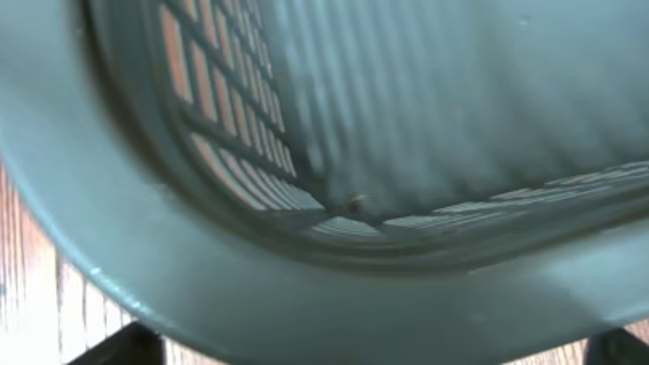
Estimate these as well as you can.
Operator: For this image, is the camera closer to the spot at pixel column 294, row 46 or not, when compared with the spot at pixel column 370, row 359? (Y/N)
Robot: N
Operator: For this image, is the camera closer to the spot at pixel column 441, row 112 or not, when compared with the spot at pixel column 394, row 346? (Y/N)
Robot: N
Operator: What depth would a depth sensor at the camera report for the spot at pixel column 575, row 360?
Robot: 34.8 cm
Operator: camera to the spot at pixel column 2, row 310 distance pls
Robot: 36.3 cm
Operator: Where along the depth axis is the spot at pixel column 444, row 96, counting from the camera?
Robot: 34.6 cm
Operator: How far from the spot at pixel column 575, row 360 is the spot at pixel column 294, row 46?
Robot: 28.7 cm
